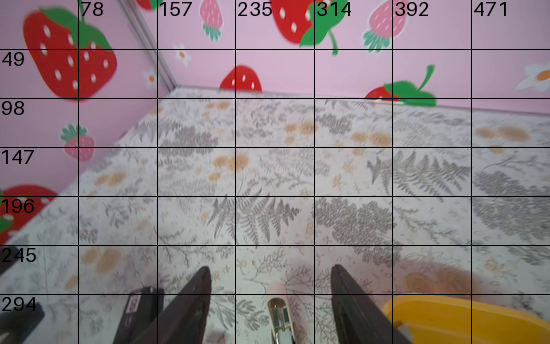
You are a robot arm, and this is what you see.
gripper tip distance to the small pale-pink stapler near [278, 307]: 125 mm
